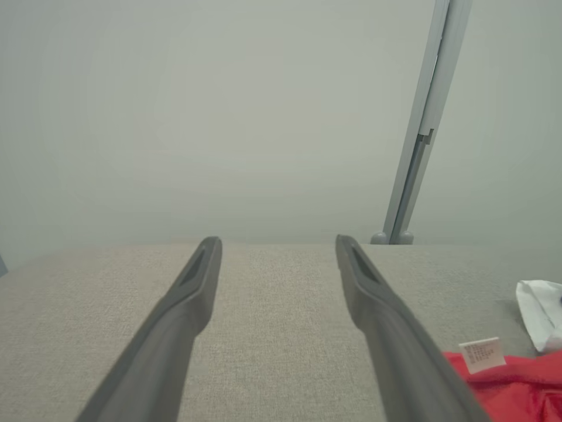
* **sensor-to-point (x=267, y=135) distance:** 609 mm
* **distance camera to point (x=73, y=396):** 199 mm
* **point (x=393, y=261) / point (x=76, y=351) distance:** 366 mm
